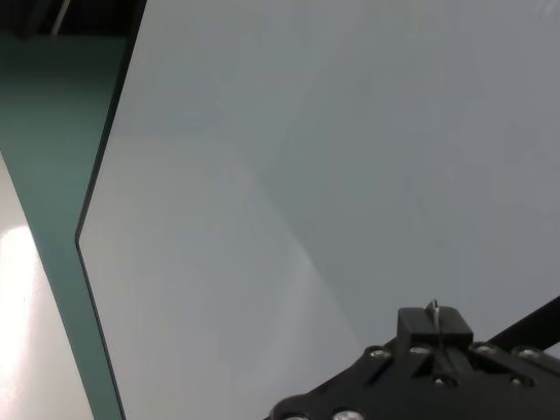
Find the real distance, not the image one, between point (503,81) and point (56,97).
Best guess: 1.901 m.
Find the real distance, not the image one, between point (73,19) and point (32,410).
Best guess: 1.394 m.
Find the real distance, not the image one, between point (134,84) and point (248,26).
Best guess: 0.229 m.
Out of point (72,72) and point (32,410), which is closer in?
point (32,410)
